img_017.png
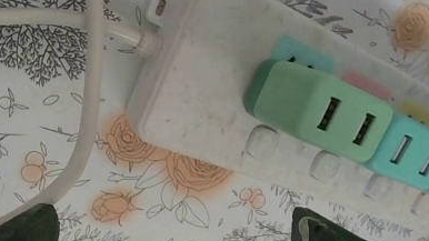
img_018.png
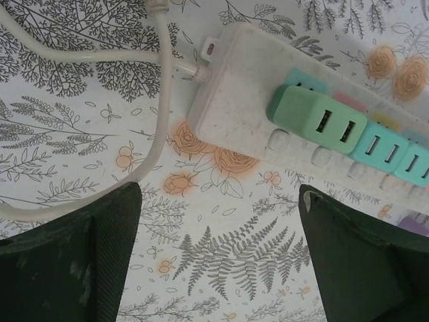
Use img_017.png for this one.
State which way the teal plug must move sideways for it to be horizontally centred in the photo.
left
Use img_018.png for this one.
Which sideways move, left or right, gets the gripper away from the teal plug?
left
